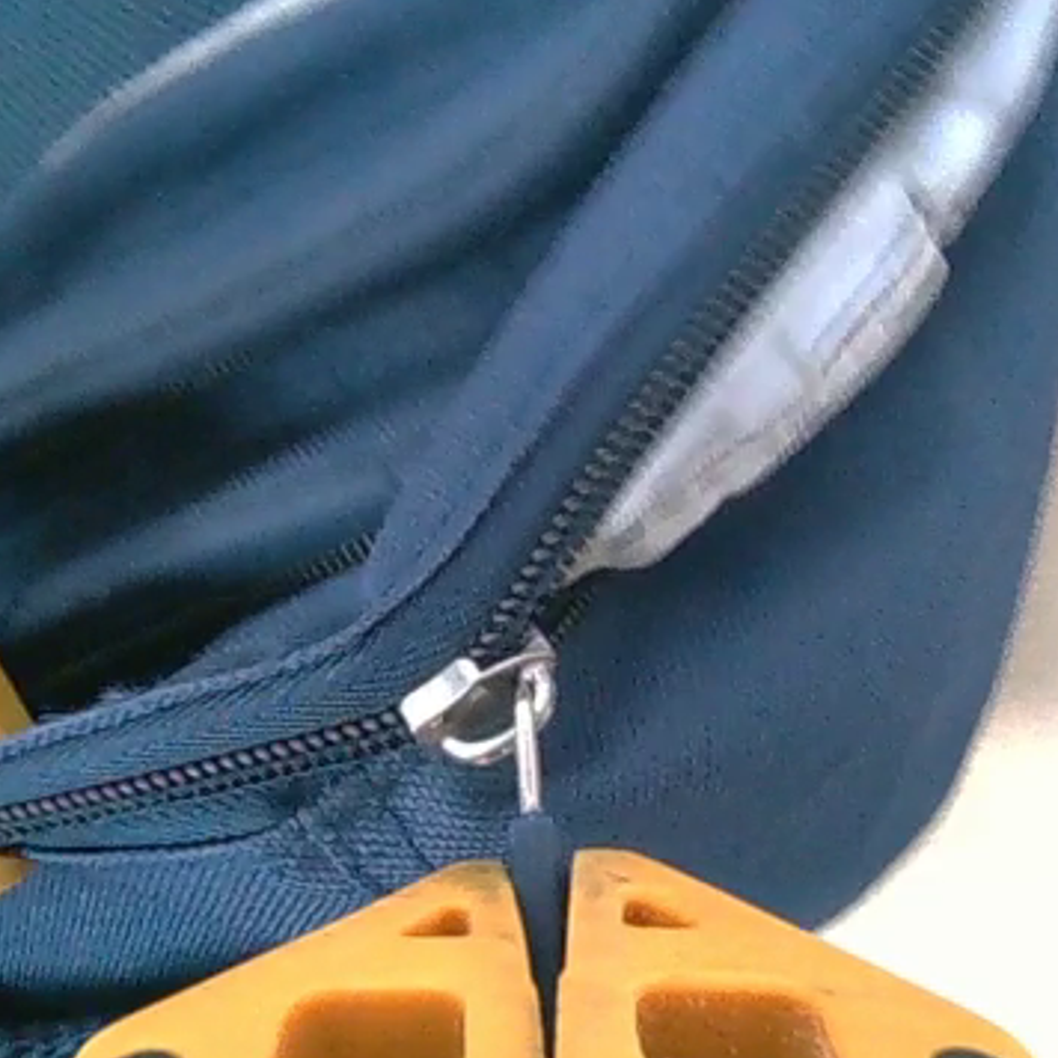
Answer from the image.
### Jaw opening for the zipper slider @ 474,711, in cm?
1.2 cm

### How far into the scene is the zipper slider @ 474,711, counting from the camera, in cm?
9.6 cm

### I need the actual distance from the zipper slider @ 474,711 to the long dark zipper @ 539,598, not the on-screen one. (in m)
0.011 m

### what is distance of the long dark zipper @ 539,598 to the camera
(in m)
0.097 m

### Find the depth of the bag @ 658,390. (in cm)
9.7 cm

